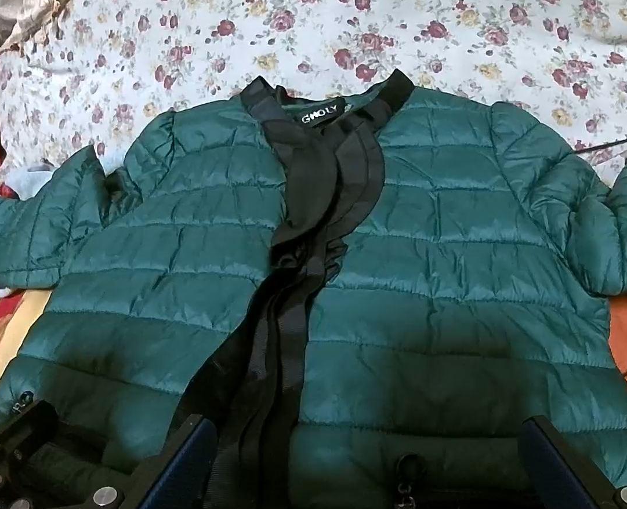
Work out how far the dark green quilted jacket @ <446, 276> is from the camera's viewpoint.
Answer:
About 22.1 cm
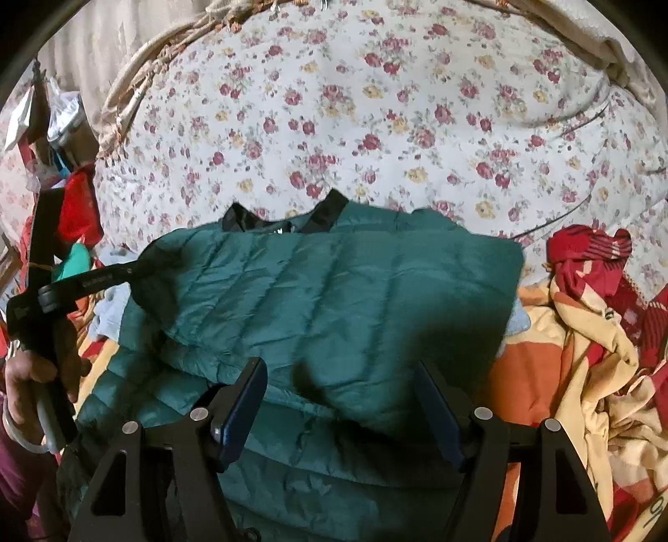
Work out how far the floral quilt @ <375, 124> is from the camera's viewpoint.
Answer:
About 29.5 cm
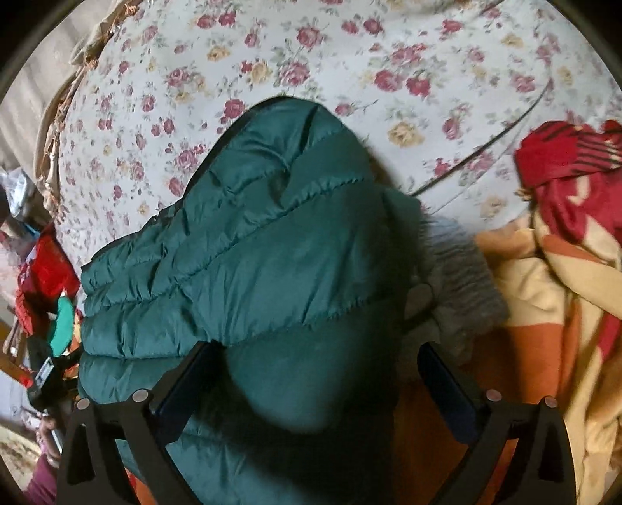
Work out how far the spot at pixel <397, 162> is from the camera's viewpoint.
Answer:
About 17.0 cm
